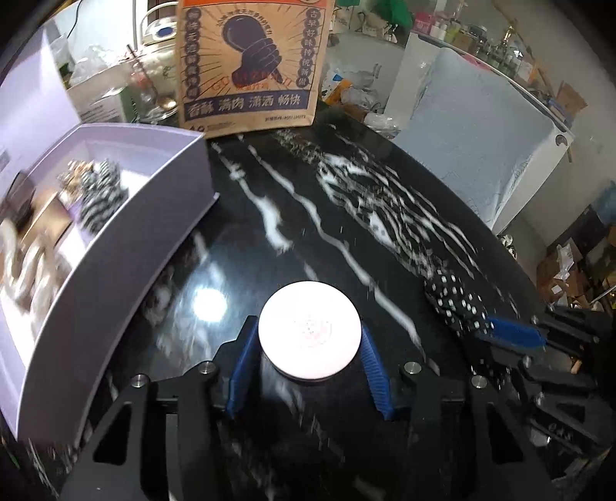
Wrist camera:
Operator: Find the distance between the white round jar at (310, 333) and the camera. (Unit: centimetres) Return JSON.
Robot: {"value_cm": 10.4}
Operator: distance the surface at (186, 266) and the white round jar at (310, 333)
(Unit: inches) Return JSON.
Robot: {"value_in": 3.6}
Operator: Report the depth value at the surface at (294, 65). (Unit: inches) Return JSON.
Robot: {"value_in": 7.1}
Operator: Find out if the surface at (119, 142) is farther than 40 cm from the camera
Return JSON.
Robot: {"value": false}
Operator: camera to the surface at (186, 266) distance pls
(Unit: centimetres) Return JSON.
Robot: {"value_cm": 13.9}
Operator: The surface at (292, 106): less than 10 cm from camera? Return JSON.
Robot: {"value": false}
